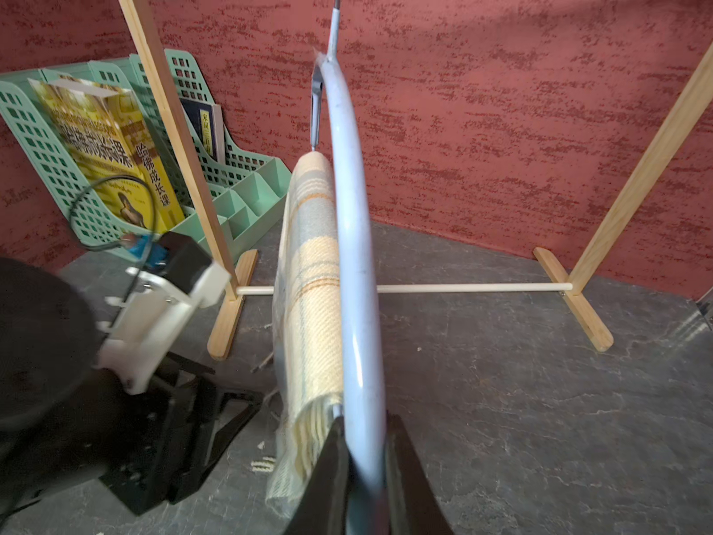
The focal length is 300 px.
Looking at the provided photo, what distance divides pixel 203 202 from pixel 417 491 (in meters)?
0.413

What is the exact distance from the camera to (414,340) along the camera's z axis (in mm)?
466

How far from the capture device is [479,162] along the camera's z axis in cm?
56.1

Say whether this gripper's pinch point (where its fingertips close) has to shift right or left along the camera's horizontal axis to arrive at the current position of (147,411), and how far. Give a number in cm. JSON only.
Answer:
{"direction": "left", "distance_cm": 12.7}

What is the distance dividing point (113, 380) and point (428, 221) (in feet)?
1.980

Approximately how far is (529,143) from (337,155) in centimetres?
55.1

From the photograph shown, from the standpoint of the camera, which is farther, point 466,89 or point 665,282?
point 665,282

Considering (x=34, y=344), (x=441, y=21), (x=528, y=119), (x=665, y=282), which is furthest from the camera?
(x=665, y=282)

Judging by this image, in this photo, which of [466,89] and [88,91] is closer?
[88,91]

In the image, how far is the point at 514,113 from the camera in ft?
1.624

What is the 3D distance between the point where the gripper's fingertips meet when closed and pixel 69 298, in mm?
126

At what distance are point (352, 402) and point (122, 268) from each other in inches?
26.19

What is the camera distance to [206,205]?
404 millimetres

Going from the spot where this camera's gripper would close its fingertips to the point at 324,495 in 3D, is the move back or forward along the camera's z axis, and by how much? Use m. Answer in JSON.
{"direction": "back", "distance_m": 0.031}

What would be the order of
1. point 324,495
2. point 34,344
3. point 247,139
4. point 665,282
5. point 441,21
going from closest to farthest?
point 324,495, point 34,344, point 441,21, point 665,282, point 247,139

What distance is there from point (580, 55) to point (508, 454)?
20.46 inches

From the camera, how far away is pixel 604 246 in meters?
0.455

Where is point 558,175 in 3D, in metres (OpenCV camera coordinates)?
(0.362, -0.153, 0.525)

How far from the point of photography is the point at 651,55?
0.397 metres

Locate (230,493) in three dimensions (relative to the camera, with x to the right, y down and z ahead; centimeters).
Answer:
(-13.5, 22.5, 32.9)

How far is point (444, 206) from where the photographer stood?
64.0 cm

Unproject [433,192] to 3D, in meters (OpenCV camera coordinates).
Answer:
(0.165, -0.148, 0.631)

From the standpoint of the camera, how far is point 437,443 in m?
0.363

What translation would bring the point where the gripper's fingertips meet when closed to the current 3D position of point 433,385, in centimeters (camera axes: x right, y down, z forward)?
(10.4, 10.3, 32.0)

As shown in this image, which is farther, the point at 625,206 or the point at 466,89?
the point at 466,89

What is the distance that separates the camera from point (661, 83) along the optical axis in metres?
0.410

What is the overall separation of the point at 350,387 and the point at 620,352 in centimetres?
56.8
